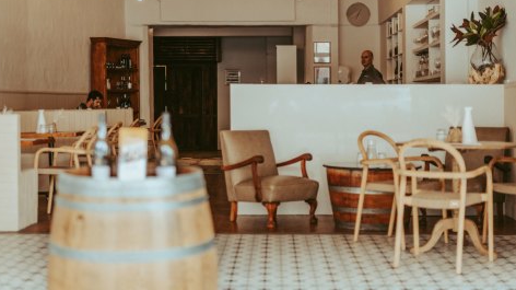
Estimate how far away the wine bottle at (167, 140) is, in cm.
295.1
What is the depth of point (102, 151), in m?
2.974
